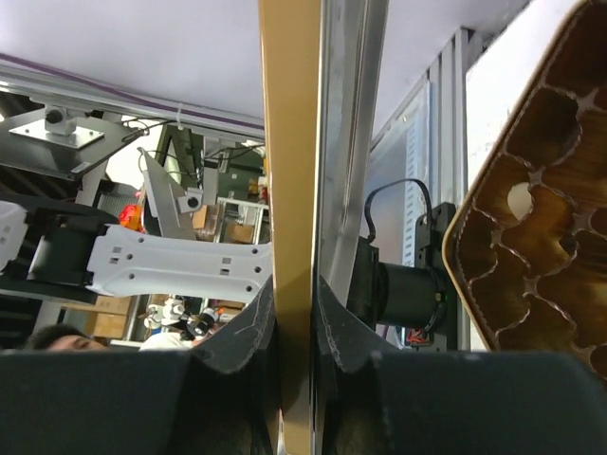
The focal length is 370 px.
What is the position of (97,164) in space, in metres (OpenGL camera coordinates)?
(-0.356, 0.111, -0.640)

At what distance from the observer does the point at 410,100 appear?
1.791ft

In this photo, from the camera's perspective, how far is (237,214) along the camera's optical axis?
380.1 cm

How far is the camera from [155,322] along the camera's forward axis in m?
2.35

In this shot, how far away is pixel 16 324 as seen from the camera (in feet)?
10.40

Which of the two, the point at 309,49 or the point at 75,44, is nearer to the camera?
the point at 309,49

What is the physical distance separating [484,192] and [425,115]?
261 millimetres

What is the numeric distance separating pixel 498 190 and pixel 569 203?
0.184 feet

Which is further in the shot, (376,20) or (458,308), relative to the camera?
(458,308)

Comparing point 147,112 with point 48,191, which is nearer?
point 147,112

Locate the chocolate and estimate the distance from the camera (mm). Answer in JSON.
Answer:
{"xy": [517, 199], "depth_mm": 245}

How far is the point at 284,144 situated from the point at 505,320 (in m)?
0.22

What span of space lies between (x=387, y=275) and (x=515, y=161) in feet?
0.52

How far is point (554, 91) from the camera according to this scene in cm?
21.2

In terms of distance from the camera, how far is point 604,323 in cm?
17.4

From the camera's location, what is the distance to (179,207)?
80.0 cm

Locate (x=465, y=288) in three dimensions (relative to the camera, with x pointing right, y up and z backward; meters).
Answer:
(0.113, -0.042, -0.255)

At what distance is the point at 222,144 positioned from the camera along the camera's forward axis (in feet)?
2.33
